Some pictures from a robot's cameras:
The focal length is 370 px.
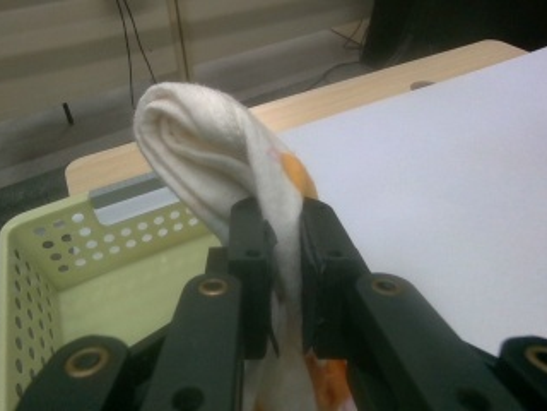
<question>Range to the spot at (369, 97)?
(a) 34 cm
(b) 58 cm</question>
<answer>(b) 58 cm</answer>
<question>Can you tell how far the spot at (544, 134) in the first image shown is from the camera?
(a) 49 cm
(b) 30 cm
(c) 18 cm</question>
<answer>(a) 49 cm</answer>
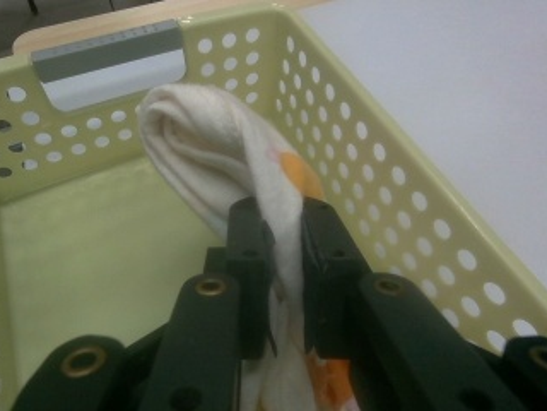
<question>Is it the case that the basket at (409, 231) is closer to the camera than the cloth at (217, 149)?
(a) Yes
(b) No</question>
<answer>(b) No</answer>
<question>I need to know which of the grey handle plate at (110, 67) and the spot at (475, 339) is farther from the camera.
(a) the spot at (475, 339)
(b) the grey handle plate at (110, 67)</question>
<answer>(b) the grey handle plate at (110, 67)</answer>
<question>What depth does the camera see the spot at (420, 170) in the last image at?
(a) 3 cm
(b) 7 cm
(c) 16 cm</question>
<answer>(c) 16 cm</answer>
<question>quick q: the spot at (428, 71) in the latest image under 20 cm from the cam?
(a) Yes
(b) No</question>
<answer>(b) No</answer>
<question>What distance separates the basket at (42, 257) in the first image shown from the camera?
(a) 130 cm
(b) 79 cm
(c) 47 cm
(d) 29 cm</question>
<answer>(d) 29 cm</answer>
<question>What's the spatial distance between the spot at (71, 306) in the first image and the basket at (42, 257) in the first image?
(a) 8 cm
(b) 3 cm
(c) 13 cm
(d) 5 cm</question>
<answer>(d) 5 cm</answer>
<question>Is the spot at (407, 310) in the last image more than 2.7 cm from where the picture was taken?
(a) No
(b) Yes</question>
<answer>(b) Yes</answer>
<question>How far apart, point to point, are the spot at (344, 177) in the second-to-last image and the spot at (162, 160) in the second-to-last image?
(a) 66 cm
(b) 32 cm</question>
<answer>(b) 32 cm</answer>
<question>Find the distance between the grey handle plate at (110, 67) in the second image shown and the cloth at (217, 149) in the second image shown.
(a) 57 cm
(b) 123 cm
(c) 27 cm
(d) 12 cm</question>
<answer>(d) 12 cm</answer>
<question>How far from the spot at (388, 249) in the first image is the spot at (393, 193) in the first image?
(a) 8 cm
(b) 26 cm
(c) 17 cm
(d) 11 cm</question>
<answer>(a) 8 cm</answer>
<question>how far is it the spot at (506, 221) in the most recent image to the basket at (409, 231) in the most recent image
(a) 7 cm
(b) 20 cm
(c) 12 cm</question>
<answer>(c) 12 cm</answer>
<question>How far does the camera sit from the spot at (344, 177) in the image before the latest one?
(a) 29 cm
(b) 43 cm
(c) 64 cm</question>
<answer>(b) 43 cm</answer>
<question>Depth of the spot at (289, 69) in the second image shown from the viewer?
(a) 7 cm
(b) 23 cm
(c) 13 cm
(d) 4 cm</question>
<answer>(b) 23 cm</answer>
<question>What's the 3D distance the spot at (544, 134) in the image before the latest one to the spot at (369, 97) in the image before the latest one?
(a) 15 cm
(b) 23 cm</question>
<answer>(b) 23 cm</answer>
